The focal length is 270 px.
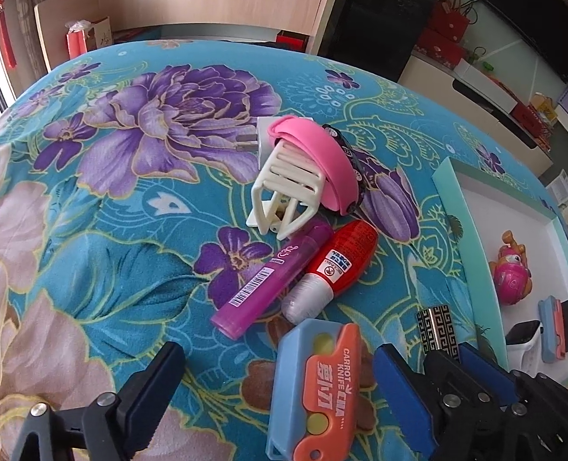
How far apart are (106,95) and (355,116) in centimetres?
26.5

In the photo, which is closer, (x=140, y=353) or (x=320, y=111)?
(x=140, y=353)

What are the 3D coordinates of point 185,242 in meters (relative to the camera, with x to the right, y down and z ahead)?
(-0.056, 0.006, 0.144)

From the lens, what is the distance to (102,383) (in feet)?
0.302

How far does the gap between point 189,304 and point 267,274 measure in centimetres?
4.3

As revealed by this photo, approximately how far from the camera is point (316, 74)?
28.8 centimetres

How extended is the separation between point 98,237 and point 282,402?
0.139 m

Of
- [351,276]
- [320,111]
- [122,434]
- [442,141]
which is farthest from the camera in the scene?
[442,141]

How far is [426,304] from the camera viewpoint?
0.156 meters

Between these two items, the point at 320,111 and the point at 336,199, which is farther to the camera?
the point at 320,111

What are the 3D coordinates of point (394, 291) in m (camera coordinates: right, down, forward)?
(0.071, 0.037, 0.156)

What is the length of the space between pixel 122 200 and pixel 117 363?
102 millimetres

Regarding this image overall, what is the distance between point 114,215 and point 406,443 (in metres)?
0.225

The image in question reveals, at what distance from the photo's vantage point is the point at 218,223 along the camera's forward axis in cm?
15.3

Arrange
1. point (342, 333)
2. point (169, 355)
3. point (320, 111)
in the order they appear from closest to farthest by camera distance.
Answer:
1. point (169, 355)
2. point (342, 333)
3. point (320, 111)

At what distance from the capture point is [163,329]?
0.114m

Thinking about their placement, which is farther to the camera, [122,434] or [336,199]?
[336,199]

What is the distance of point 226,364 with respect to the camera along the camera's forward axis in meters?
0.112

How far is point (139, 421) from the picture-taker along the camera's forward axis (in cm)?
5.7

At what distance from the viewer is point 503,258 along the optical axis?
0.539ft

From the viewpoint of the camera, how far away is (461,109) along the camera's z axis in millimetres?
1080

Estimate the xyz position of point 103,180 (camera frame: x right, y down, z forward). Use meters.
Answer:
(-0.127, -0.041, 0.156)

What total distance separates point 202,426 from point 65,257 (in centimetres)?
12.6
